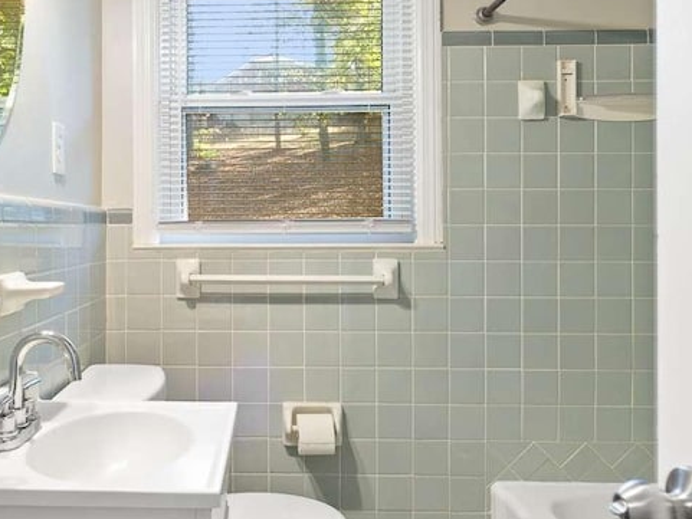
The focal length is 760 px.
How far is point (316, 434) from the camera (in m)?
2.260
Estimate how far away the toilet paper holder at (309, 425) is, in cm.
233.8
